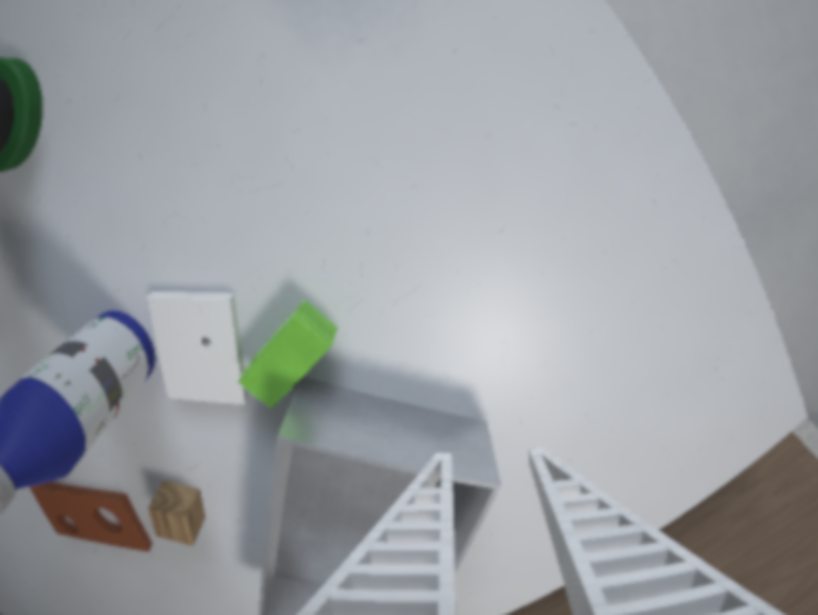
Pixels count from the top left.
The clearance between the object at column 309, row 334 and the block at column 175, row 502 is 6 in.
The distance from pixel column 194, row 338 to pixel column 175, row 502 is 7 in.
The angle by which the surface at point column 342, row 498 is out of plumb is 90 degrees.
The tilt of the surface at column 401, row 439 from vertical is 0 degrees.
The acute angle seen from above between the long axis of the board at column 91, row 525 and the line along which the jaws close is 0 degrees.
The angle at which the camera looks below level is 68 degrees.
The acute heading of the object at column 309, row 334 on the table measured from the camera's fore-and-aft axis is 41 degrees.
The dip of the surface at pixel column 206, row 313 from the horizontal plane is 0 degrees.
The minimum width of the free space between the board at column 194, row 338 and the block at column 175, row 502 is 4 in.
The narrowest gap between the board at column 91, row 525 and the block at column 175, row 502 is 2 in.
